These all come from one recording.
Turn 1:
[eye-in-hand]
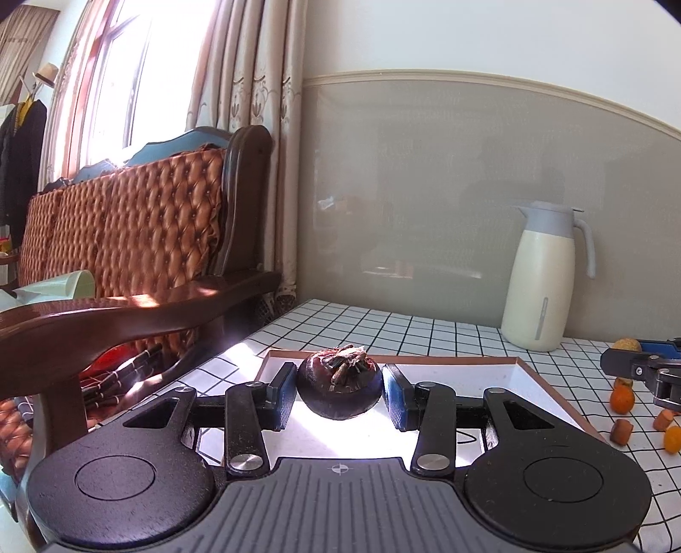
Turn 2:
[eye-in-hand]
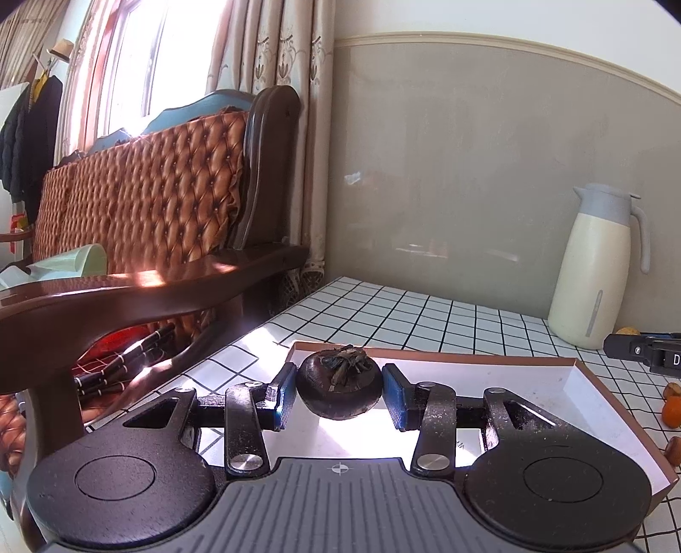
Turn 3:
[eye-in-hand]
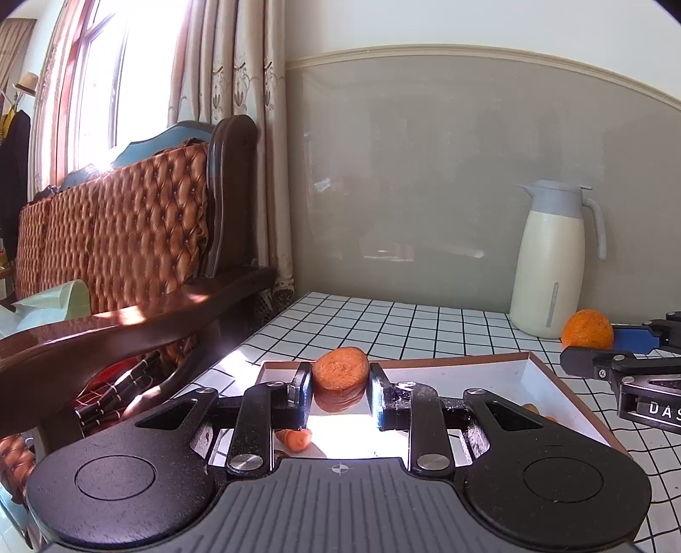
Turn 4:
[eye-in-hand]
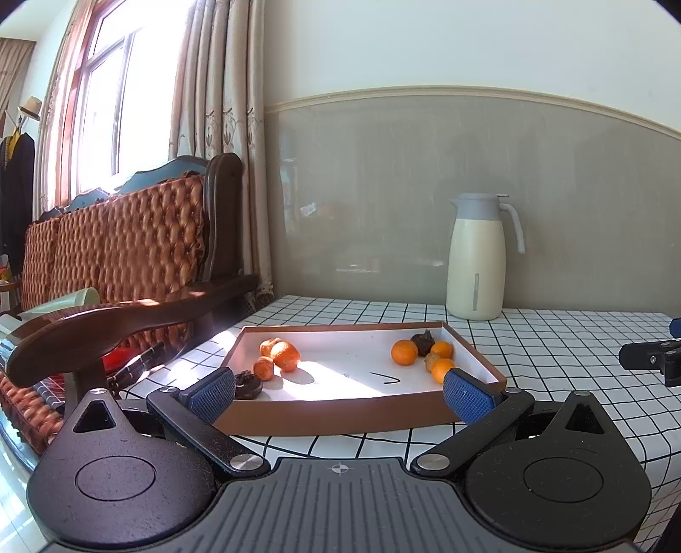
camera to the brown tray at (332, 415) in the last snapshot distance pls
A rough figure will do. 301 mm.
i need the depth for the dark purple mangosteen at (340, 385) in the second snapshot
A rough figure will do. 129 mm.
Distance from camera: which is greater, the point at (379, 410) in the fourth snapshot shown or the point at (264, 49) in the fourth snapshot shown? The point at (264, 49) in the fourth snapshot shown.
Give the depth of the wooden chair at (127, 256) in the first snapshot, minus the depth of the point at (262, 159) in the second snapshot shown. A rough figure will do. 141 mm.
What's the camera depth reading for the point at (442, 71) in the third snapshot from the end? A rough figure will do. 502 mm.
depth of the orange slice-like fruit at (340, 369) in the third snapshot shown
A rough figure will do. 141 mm.
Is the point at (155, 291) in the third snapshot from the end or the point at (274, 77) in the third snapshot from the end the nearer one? The point at (155, 291) in the third snapshot from the end.
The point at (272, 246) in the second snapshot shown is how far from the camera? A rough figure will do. 579 mm.
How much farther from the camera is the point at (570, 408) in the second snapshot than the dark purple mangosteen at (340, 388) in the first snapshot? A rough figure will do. 140 mm.
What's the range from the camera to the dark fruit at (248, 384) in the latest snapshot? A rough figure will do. 365 mm.
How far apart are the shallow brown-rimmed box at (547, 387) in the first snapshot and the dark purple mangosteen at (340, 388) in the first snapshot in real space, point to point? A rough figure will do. 311 mm.
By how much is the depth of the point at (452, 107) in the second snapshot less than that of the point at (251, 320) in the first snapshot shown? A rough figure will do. 156 mm.
